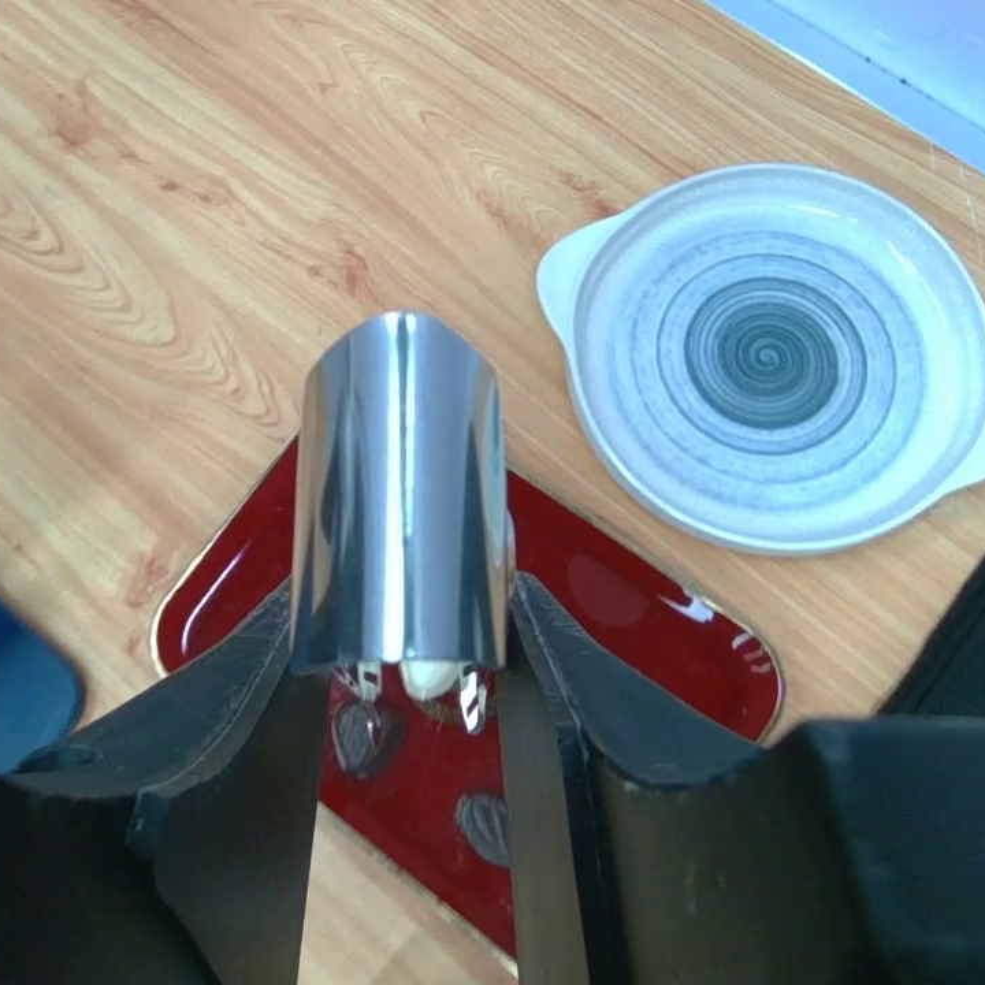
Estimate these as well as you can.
Q1. If the left and right halves of the photo were swapped, would the part of the red tray located at [690, 647] end up in the right half?
a: no
b: yes
A1. a

Q2. To centre the grey swirl-patterned plate located at [799, 385] in the photo, should the grey swirl-patterned plate located at [799, 385] be slid right or left, as seen from the camera?
a: right
b: left
A2. b

